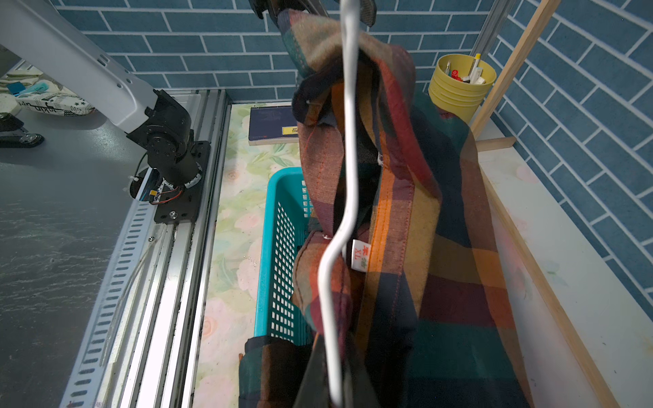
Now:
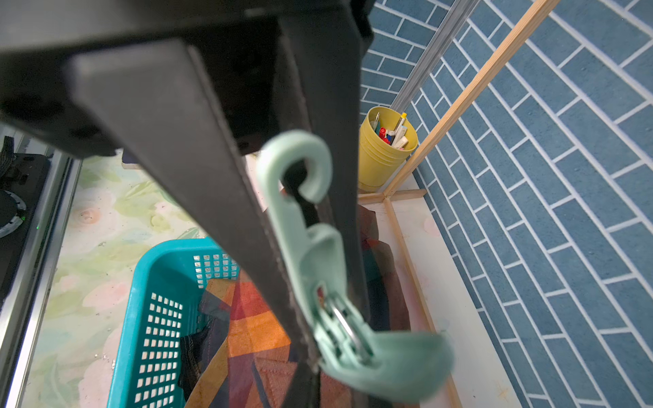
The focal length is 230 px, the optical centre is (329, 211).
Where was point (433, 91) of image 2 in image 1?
[513, 32]
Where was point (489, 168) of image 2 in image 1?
[597, 87]
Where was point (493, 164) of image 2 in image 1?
[603, 79]
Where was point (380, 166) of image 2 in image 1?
[456, 109]
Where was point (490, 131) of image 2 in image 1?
[593, 44]
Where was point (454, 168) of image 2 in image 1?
[549, 103]
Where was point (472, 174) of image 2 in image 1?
[575, 102]
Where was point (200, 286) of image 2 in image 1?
[305, 214]
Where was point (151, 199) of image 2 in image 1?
[267, 163]
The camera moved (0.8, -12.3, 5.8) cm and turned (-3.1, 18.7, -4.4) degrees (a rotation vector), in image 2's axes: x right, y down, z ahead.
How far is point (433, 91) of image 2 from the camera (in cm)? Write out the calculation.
Same point in image 1: (513, 32)
Lens distortion: small, but non-square pixels can throw off triangulation
Depth ≈ 60.4 cm
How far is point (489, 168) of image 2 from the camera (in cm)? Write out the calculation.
Same point in image 1: (597, 87)
Lens distortion: small, but non-square pixels can throw off triangulation
Depth ≈ 49.5 cm
